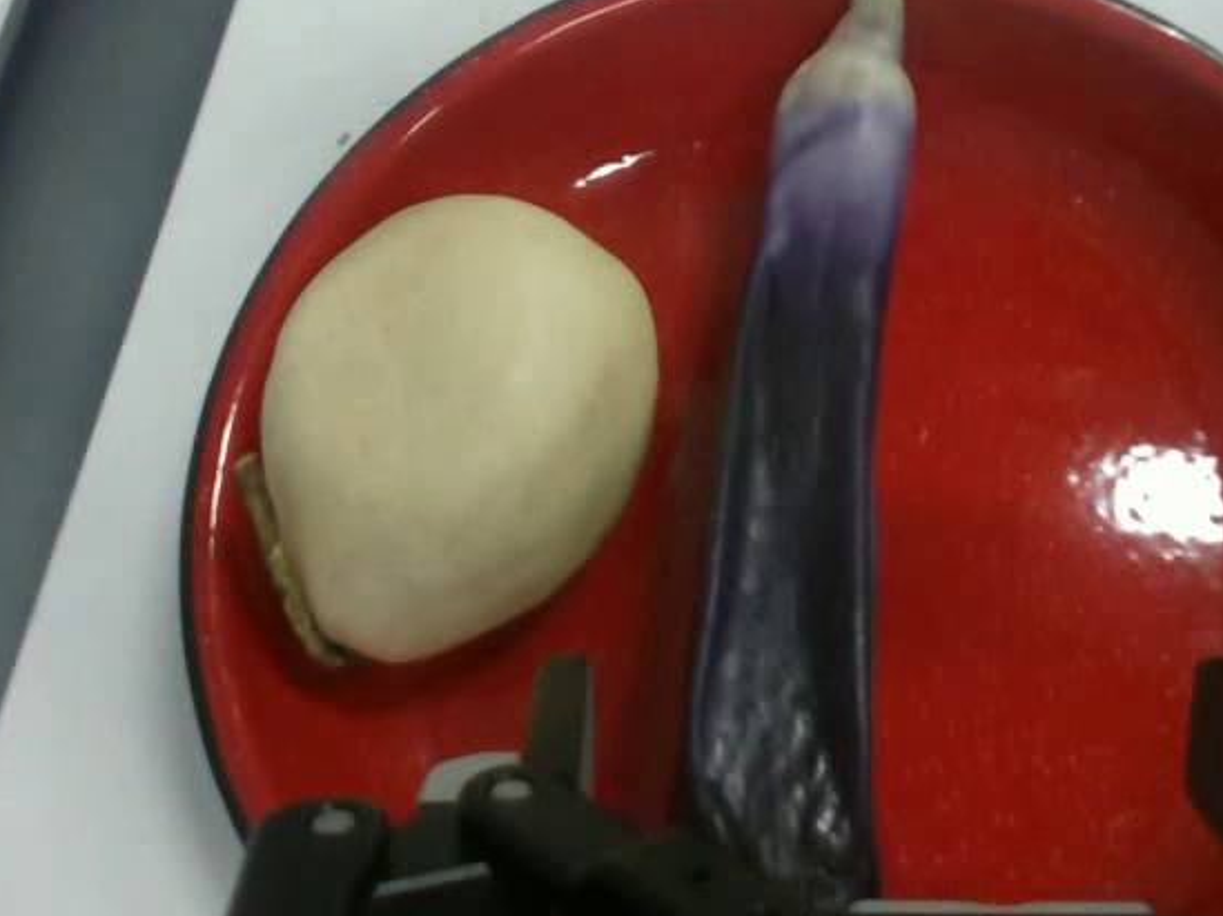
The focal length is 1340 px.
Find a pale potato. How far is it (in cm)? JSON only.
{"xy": [460, 429], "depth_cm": 24.0}
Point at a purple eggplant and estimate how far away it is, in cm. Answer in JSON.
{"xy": [803, 542], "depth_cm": 25.0}
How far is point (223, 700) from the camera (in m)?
0.260
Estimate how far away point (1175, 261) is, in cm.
29.0
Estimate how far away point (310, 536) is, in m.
0.250
